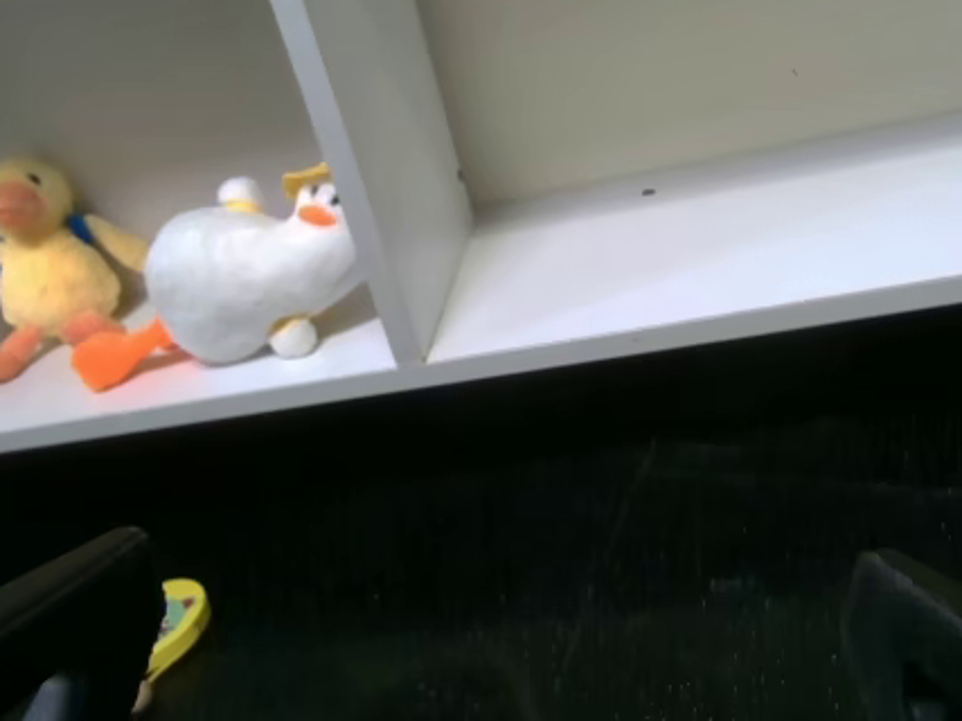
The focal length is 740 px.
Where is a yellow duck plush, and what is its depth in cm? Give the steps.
Location: (43, 266)
Opposite edges: (23, 369), (68, 183)
Size in the image = sqrt((68 - 23)**2 + (369 - 183)**2) = 191 px
True size ~ 11.6 cm
Distance from the camera = focal length * true size / size in the image = 740 * 11.6 / 191 = 44.9 cm
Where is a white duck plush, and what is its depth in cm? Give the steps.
Location: (248, 271)
Opposite edges: (197, 210), (222, 361)
Size in the image = sqrt((222 - 197)**2 + (361 - 210)**2) = 153 px
True size ~ 7.4 cm
Distance from the camera = focal length * true size / size in the image = 740 * 7.4 / 153 = 35.8 cm
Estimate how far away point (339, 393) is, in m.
0.34
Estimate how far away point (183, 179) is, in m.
0.47
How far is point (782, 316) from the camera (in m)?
0.30
